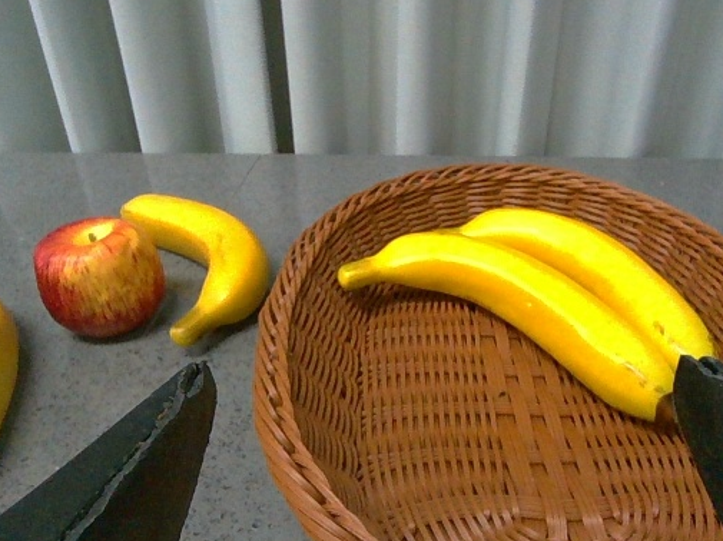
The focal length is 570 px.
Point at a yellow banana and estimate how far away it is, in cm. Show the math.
Location: (570, 245)
Opposite edges: (496, 208), (713, 348)
Apparent size = sqrt((713 - 496)^2 + (348 - 208)^2) = 258 px
Actual size: about 16.5 cm
Distance = focal length * actual size / apparent size = 570 * 16.5 / 258 = 36.5 cm
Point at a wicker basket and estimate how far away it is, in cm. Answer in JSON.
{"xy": [435, 452], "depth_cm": 27.1}
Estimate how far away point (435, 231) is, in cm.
37.6
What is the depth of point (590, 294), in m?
0.32
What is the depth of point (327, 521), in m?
0.17
